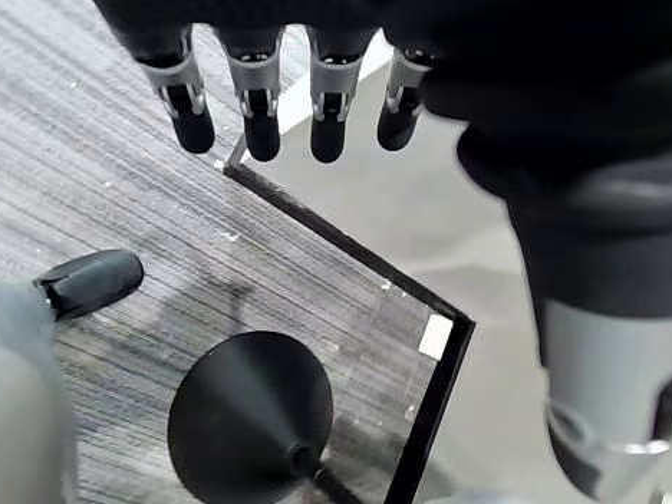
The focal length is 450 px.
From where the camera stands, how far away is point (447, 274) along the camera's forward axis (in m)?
0.76

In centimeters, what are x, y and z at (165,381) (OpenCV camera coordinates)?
(-24.3, 18.4, 63.4)

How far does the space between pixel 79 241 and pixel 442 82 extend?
63.1 cm

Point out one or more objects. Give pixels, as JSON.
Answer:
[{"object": "black strip", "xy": [428, 401]}]

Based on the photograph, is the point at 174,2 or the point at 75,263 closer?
the point at 174,2

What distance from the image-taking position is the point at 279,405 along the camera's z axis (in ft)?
2.27

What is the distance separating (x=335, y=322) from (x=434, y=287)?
193 millimetres

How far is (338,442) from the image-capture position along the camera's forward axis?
0.74m

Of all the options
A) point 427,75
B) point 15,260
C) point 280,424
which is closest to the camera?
point 427,75

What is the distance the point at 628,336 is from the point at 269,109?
154mm

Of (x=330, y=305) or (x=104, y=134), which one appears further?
(x=330, y=305)

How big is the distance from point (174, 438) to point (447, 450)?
427 mm

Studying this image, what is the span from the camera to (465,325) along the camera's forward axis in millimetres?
810

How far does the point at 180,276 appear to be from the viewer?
2.114 feet

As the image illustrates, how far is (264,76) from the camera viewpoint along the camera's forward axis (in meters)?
0.17

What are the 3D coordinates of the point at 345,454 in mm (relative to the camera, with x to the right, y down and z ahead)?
(15, 334, 741)

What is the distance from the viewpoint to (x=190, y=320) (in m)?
0.65

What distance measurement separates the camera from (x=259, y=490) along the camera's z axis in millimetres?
674
